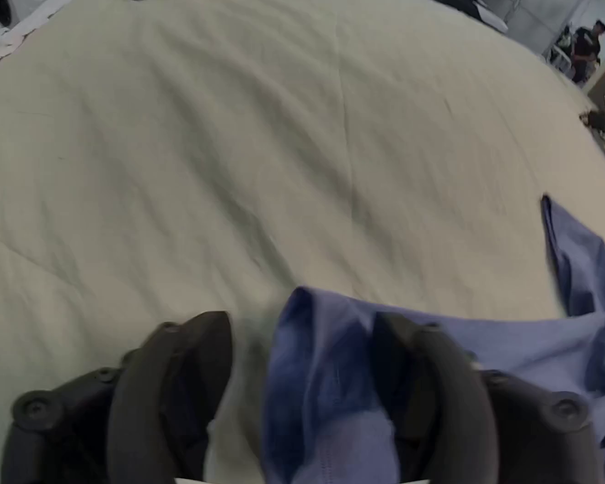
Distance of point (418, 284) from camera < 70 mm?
nope

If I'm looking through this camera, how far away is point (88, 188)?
122 mm

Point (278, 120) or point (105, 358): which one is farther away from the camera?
point (278, 120)

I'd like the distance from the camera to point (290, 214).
135 mm

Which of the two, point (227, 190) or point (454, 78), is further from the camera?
point (454, 78)

